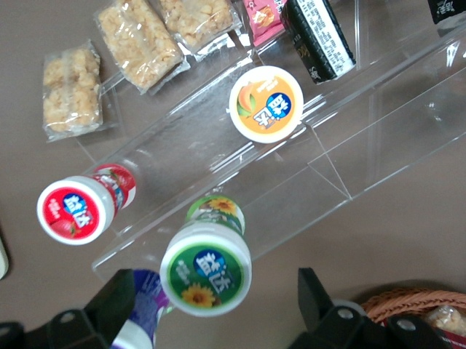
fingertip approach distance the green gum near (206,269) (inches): 0.4
